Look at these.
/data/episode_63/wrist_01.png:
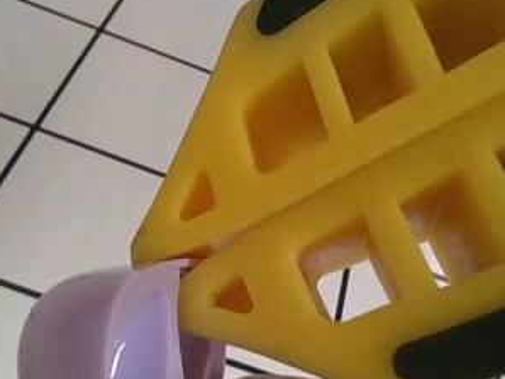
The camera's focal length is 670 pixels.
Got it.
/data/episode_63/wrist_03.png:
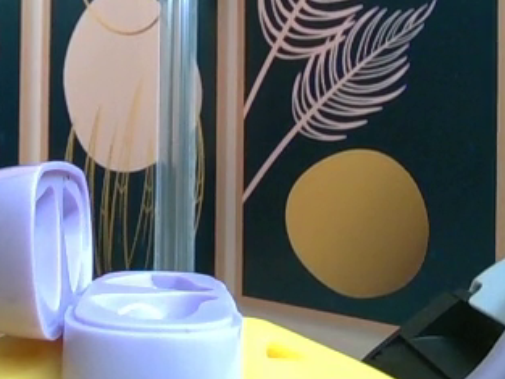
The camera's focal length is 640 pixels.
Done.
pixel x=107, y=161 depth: 0.811 meters
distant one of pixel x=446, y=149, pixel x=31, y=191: pixel x=446, y=149
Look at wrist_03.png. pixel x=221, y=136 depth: 0.895 meters
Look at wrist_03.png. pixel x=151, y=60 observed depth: 0.874 meters
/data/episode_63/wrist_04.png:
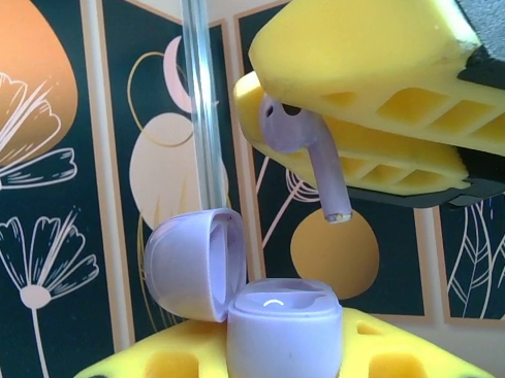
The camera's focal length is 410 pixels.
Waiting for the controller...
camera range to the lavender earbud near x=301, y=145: 0.085 meters
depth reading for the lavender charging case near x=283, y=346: 0.064 meters
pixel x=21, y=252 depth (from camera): 0.551 meters
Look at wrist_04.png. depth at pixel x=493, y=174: 0.109 meters
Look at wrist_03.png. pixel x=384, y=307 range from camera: 0.807 meters
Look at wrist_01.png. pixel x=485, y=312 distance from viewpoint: 0.064 meters
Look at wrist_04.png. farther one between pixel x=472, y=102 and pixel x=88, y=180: pixel x=88, y=180
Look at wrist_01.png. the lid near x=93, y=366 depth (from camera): 0.062 meters
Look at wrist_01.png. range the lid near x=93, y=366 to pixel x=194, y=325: 0.020 meters
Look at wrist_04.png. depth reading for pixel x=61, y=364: 0.583 meters
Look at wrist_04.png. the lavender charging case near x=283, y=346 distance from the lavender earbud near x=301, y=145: 0.040 meters
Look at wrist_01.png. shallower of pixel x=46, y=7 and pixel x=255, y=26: pixel x=255, y=26
